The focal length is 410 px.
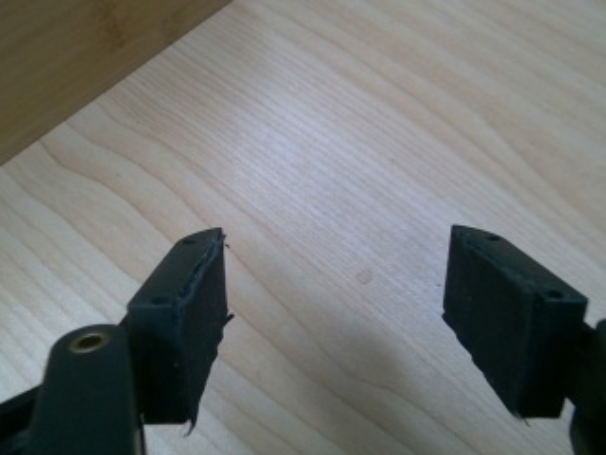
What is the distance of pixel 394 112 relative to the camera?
6.66 inches

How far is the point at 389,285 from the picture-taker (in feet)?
0.46

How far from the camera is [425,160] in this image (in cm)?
16.0

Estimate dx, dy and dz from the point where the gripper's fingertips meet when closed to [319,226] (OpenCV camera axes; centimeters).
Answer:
(-0.3, -0.7, 3.6)

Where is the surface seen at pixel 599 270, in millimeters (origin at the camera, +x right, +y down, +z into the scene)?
(102, 15, 141)

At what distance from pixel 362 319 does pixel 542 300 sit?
75 mm

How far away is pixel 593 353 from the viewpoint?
0.207 feet

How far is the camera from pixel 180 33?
7.26 inches

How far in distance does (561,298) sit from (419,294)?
7.4 centimetres

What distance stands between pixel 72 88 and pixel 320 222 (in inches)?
4.39

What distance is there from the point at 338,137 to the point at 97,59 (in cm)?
10.0

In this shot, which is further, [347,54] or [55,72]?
[347,54]

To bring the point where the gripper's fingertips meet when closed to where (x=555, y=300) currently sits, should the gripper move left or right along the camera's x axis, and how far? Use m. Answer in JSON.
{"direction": "right", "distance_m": 0.032}

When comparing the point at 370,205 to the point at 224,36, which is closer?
the point at 370,205

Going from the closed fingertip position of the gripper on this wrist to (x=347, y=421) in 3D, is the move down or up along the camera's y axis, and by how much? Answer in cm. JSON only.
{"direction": "down", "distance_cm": 5.2}

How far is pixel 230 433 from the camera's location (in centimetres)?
12.2

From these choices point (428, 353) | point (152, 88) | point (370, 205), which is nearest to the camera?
point (428, 353)

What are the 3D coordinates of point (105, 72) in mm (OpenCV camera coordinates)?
(-81, -64, 168)

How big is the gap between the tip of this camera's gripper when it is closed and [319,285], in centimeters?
3.1

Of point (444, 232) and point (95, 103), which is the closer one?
point (444, 232)

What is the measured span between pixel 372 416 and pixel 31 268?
4.90 inches

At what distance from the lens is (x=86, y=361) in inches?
2.37

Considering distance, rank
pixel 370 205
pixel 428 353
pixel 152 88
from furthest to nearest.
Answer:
pixel 152 88 → pixel 370 205 → pixel 428 353

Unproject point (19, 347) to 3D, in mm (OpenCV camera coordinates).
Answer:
(-91, 39, 132)

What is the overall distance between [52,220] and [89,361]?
110 mm

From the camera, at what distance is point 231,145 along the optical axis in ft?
0.53

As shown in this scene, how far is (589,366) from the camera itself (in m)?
0.06
